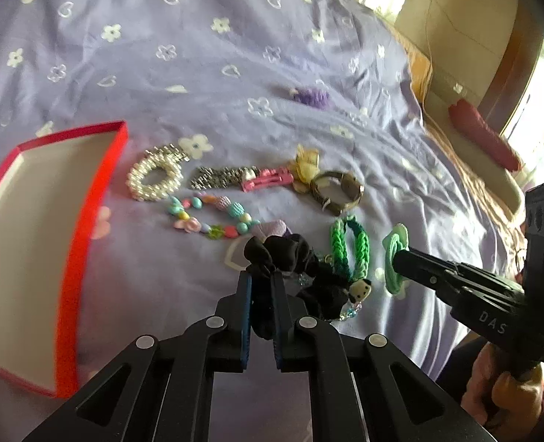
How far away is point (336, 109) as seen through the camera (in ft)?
1.430

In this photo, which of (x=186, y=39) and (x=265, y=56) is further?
(x=265, y=56)

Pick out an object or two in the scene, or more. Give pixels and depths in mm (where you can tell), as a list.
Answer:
- watch (339,191): 266 mm
- green braided bracelet (349,243)
- black scrunchie (288,255): 126 mm
- pink clip (268,178): 235 mm
- silver chain (220,176)
- bead bracelet (210,217)

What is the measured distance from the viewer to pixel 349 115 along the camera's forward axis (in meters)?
0.443

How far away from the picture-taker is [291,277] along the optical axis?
5.29 inches

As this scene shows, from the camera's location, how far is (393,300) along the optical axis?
0.178 m

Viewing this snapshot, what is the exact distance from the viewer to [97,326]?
10.9 cm

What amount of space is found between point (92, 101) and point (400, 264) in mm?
460

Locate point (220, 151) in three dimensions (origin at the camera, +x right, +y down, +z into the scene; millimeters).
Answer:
(-58, -80, 249)

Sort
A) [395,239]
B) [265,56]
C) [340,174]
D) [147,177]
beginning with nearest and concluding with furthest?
[395,239] → [147,177] → [340,174] → [265,56]

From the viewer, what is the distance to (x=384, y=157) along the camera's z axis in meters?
0.339

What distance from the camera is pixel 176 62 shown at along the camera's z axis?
1.137 feet

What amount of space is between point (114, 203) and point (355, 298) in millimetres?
225

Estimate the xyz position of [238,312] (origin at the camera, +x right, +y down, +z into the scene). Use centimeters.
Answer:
(-1.3, 3.6, 8.4)

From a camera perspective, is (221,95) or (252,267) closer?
(252,267)

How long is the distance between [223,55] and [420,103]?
1.050 metres

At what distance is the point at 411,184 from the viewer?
1.093 feet

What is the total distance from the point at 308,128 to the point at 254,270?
0.277 meters
